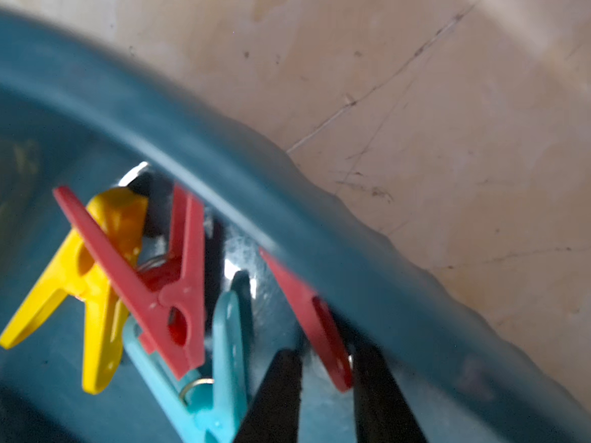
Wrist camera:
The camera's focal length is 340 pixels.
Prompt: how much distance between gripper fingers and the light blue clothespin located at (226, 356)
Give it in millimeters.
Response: 28 mm.

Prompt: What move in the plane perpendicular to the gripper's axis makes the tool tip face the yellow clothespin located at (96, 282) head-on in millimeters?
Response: 60 mm left and 26 mm up.

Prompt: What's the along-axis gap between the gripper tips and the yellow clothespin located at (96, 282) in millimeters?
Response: 6 mm.

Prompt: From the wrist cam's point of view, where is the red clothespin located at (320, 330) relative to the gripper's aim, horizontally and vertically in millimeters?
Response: 1 mm left and 17 mm up.

